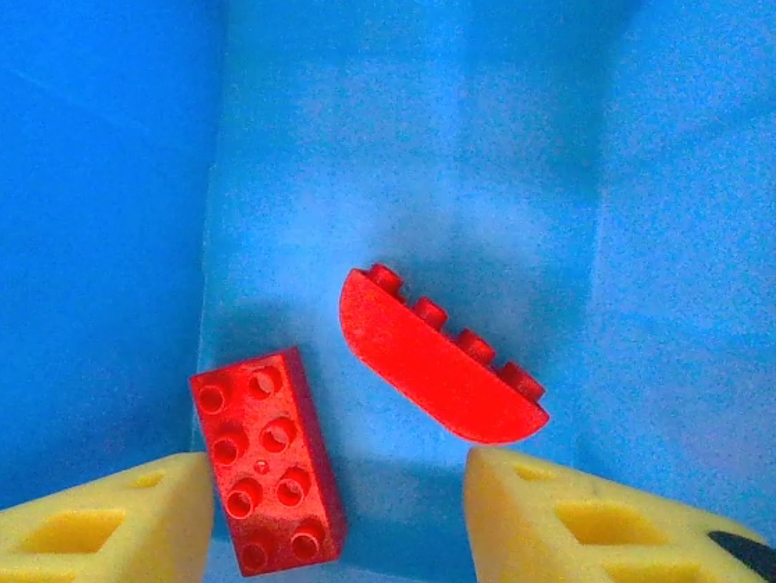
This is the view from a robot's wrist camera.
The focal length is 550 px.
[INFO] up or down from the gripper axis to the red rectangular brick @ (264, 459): down
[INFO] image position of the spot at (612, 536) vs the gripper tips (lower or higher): lower
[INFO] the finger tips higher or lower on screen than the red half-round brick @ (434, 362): lower
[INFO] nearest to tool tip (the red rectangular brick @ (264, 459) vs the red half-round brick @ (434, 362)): the red half-round brick
